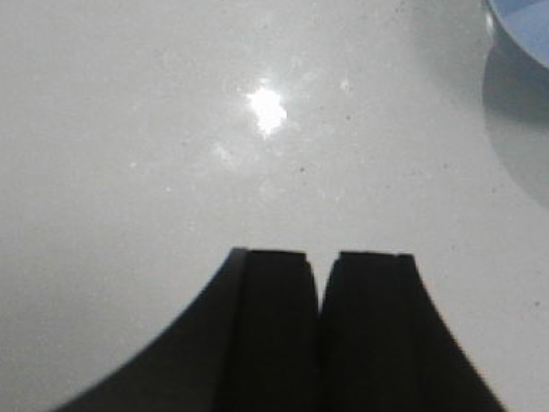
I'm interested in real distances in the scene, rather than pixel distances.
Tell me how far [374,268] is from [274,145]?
0.825ft

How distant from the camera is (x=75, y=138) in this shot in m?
0.37

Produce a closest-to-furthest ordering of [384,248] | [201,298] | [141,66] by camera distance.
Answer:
[201,298] → [384,248] → [141,66]

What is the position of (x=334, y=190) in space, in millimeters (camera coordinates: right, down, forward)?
(30, -7, 345)

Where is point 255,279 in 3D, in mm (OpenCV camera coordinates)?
(-3, 11, 106)

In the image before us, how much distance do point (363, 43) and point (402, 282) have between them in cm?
29.2

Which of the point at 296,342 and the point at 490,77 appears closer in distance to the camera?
the point at 296,342

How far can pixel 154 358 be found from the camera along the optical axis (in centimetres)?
8.5

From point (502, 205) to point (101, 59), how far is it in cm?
22.5

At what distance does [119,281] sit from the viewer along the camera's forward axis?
0.34 meters

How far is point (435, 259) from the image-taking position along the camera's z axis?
1.079 feet

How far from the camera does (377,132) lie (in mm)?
356

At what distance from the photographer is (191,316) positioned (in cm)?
9.4

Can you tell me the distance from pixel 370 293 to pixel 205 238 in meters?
0.24

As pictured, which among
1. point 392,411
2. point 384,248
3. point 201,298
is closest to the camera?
point 392,411

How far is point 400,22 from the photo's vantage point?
1.254 ft

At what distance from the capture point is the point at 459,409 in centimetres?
7.9

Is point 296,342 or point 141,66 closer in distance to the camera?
point 296,342

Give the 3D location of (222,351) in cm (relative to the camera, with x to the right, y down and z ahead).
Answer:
(-0.6, 1.7, 8.7)

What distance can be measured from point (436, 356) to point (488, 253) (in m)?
0.25

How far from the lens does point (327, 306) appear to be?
0.10 meters

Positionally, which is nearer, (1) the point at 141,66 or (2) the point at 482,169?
(2) the point at 482,169

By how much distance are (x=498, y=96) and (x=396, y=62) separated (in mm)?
57
